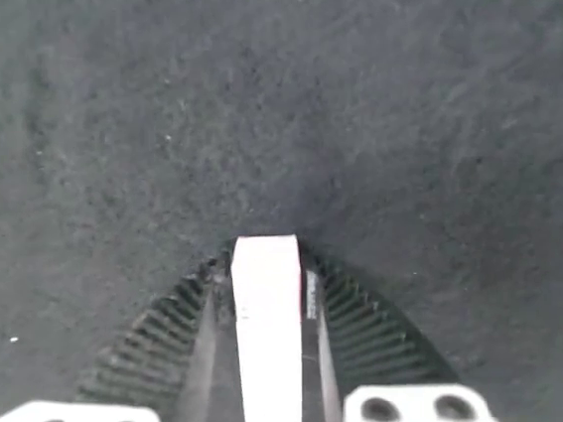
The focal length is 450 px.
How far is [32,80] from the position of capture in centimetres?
9.9

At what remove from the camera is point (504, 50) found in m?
0.092

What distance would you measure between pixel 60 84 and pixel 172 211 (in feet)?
0.124

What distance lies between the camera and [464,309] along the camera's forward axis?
4.95 inches

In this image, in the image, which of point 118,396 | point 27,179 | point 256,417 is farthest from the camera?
point 256,417

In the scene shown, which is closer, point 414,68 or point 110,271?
point 414,68

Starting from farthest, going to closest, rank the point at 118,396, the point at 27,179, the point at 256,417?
1. the point at 256,417
2. the point at 27,179
3. the point at 118,396

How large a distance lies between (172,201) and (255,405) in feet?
0.217

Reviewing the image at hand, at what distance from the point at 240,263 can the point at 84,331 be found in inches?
2.28

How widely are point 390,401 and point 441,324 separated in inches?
2.29

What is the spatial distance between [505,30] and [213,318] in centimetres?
9.1

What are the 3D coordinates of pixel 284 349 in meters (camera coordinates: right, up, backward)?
(0.001, -0.038, -0.124)

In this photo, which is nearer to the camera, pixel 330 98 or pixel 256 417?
pixel 330 98

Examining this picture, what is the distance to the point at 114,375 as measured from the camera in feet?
0.285

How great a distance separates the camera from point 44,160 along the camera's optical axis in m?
0.108

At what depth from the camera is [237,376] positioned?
14.3 centimetres

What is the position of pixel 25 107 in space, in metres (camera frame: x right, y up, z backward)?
(-0.058, 0.024, -0.102)

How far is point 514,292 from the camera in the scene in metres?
0.122

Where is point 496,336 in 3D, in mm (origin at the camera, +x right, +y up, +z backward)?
(61, -36, -130)

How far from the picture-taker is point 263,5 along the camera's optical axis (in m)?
0.089

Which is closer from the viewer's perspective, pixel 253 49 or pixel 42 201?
pixel 253 49

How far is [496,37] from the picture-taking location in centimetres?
9.1
